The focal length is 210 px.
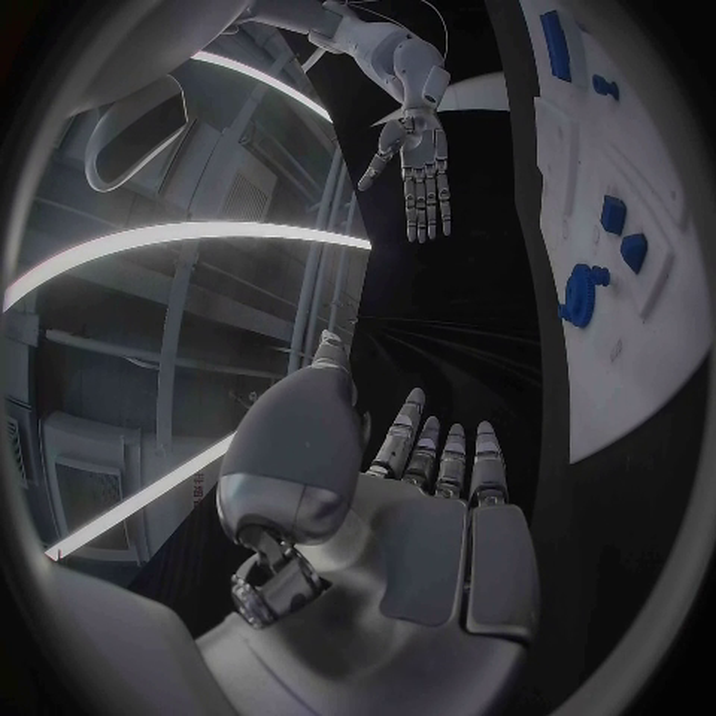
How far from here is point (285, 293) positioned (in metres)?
2.625

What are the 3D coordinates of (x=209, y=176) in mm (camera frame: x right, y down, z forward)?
(-1793, -1752, 1617)

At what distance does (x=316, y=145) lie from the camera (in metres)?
2.378

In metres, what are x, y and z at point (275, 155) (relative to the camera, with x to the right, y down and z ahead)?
(-1.173, -2.259, 2.091)

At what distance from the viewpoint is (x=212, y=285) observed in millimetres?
1895

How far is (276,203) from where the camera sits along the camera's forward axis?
237.9cm

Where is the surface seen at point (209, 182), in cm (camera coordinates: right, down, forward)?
(-179.0, -169.3, 164.0)

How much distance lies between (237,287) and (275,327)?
69.0cm

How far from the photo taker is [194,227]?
1.077 m

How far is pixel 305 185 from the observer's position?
8.191 ft

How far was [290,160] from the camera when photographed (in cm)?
222.7

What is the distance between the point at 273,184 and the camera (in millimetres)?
2326

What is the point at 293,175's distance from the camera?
2.334m
